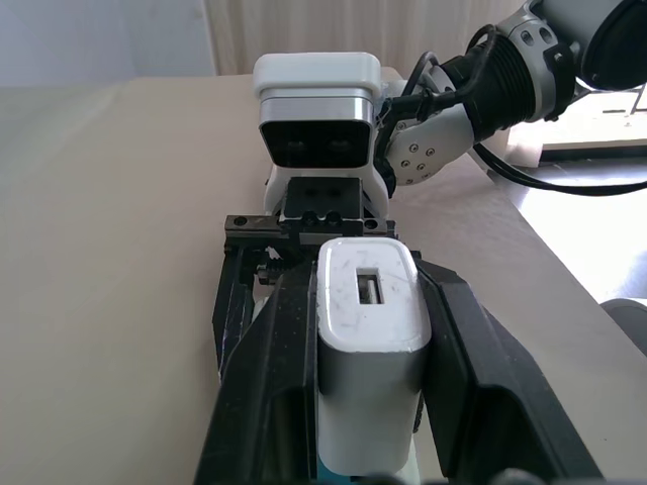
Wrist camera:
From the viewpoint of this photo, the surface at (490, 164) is 31.0 cm away.
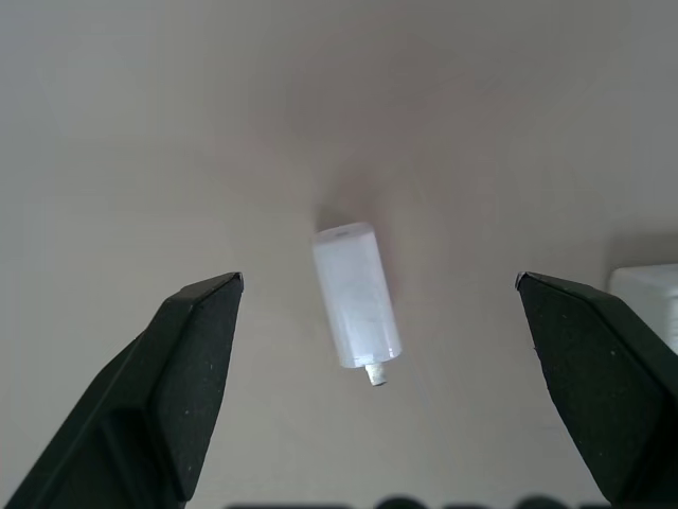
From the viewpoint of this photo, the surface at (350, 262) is 14.6 cm away.
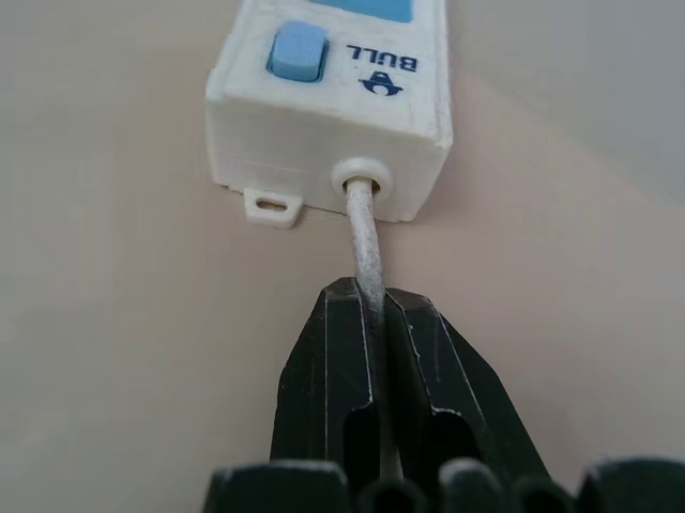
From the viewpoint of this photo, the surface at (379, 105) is 11.0 cm away.
